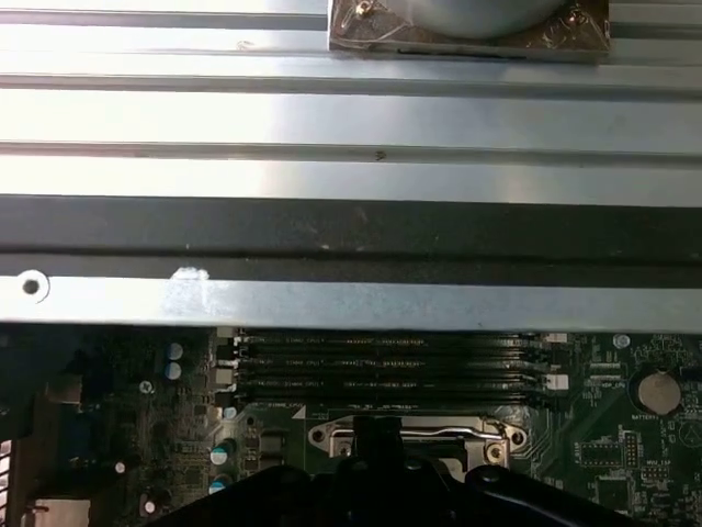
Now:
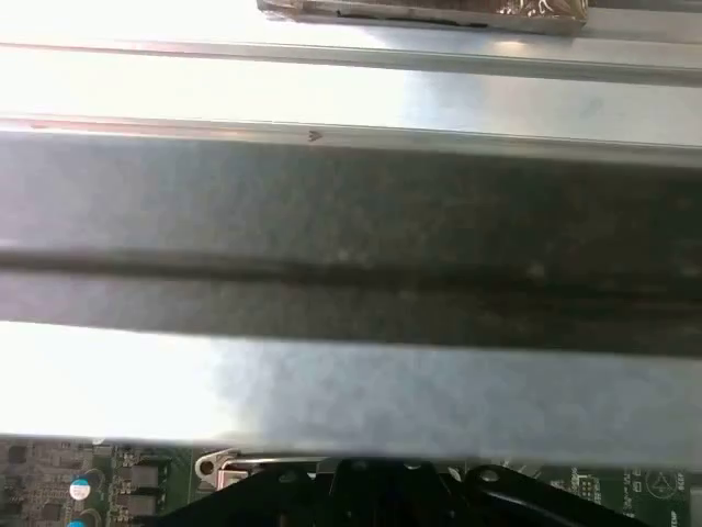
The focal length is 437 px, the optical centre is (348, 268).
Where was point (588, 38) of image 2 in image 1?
[610, 65]
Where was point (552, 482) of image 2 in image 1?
[602, 438]
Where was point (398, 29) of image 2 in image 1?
[450, 62]
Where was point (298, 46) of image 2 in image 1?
[365, 80]
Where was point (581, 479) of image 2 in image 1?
[626, 434]
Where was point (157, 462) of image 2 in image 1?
[277, 433]
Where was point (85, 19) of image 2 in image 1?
[182, 62]
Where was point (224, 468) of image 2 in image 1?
[334, 435]
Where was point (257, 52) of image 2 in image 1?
[330, 85]
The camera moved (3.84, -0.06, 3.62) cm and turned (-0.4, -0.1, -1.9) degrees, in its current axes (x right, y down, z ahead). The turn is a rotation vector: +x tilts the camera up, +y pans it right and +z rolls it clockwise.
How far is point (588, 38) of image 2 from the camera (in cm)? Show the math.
Same point in image 1: (610, 65)
Lens distortion: small
Without the rotation = (610, 65) rotated by (0.4, 0.1, 1.9) degrees = (619, 70)
Parallax in y = 70 − 38 = 32 px
Pixels from centre = 70 − 268 = -198 px
Depth = (focal length × move down − pixels from centre × move ahead) ÷ parallax = (437 × (-0.06) − (-198) × 3.62) ÷ 32 = (-26.22 − (-716.76)) ÷ 32 = 690.54 ÷ 32 = 21.6 cm
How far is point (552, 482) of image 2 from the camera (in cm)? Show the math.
Same point in image 1: (602, 438)
Lens distortion: small
Without the rotation = (602, 438) rotated by (0.4, 0.1, 1.9) degrees = (597, 443)
Parallax in x = 597 − 552 = 45 px
Pixels from centre = 597 − 348 = 249 px
Depth = (focal length × move right − pixels from centre × move ahead) ÷ parallax = (437 × 3.84 − 249 × 3.62) ÷ 45 = (1678.08 − 901.38) ÷ 45 = 776.7 ÷ 45 = 17.3 cm
